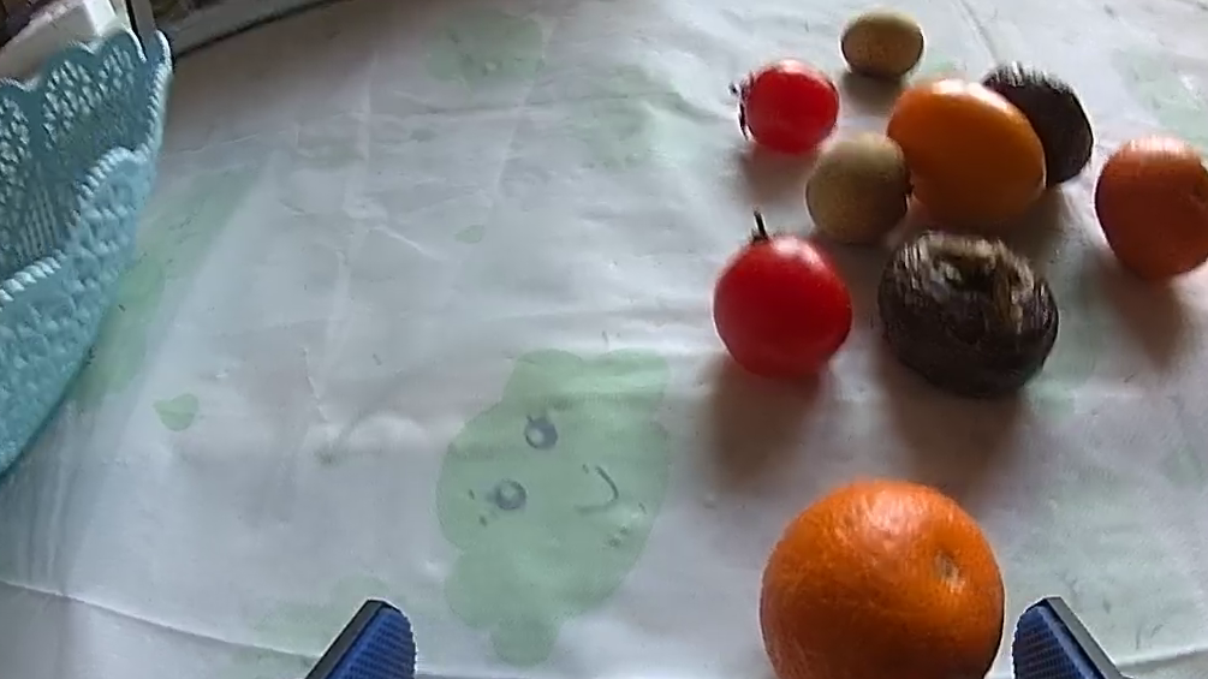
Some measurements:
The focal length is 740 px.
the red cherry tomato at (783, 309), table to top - 2.4 cm
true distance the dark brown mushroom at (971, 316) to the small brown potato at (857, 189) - 4.7 cm
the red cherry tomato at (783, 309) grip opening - 2.7 cm
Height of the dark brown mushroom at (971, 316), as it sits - 2.4 cm
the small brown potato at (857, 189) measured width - 2.6 cm
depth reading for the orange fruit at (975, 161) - 16.9 cm
